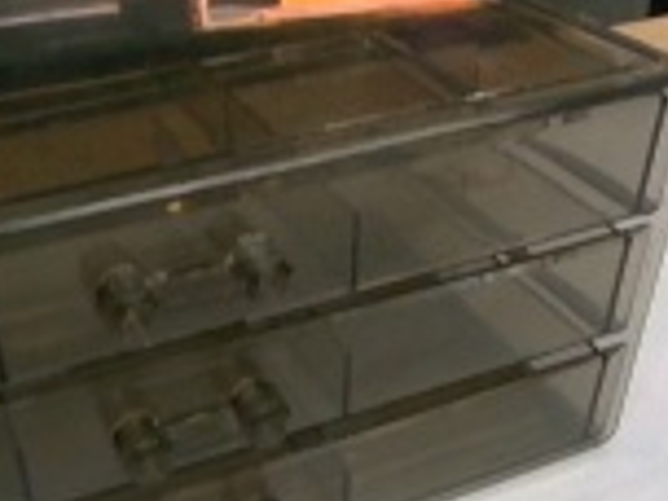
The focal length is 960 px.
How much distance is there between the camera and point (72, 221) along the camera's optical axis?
15.8cm

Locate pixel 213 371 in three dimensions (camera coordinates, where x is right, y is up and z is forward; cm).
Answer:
(-2.4, -2.4, 18.5)

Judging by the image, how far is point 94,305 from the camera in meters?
0.17

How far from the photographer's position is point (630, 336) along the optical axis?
0.24 m

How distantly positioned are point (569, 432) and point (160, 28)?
15.3 cm

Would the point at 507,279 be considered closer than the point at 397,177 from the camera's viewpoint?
No

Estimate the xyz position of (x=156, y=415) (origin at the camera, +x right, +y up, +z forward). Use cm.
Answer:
(-3.5, -3.3, 18.4)

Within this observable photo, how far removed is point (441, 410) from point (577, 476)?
5.3 cm

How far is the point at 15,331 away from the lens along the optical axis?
162 millimetres

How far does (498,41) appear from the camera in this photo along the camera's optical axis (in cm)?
24.8

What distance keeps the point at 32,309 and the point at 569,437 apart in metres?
0.15

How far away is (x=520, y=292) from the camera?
21.6 centimetres

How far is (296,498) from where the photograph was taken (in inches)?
8.44

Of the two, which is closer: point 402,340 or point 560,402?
point 402,340

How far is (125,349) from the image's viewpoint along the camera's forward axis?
0.17m

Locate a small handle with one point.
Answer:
(182,283)

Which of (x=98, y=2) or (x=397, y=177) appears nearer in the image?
(x=397, y=177)

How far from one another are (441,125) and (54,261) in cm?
7.7
